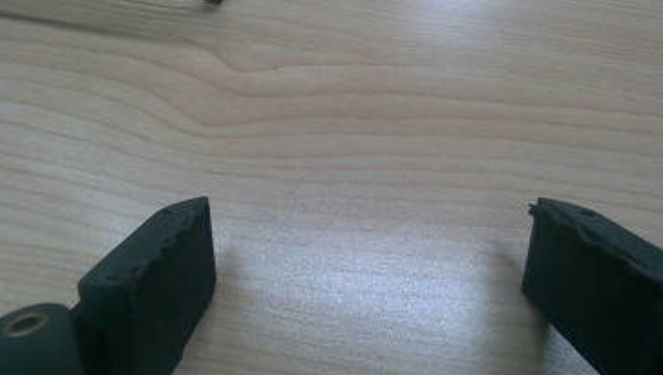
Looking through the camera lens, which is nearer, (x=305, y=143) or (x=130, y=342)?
(x=130, y=342)

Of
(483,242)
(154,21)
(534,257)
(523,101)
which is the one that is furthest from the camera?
(154,21)

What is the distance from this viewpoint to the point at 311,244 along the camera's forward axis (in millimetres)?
109

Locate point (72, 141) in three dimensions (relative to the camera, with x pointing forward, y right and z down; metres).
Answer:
(0.126, -0.082, -0.014)

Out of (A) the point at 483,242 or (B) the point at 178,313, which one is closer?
(B) the point at 178,313

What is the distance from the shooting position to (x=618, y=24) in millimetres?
151

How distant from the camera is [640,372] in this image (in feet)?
0.198

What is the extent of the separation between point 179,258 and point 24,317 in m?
0.024

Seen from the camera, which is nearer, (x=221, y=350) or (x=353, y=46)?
(x=221, y=350)

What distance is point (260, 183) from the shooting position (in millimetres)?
118

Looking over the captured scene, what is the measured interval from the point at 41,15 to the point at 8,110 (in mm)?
48

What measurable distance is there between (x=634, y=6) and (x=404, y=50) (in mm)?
97

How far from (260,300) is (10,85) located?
119mm

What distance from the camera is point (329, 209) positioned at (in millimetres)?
114

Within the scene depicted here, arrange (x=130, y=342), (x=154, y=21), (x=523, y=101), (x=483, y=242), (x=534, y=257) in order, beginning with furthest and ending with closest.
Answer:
1. (x=154, y=21)
2. (x=523, y=101)
3. (x=483, y=242)
4. (x=534, y=257)
5. (x=130, y=342)

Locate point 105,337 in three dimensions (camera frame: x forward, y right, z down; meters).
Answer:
(0.061, -0.035, 0.023)

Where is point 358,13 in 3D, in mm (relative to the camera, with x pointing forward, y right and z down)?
(155, 11, -67)

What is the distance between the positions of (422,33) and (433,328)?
0.106m

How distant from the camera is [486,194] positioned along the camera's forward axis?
11.6cm

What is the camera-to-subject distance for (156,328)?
0.066m

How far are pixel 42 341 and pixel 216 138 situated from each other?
0.082m

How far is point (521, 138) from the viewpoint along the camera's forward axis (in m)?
0.126

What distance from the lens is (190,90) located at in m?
0.136
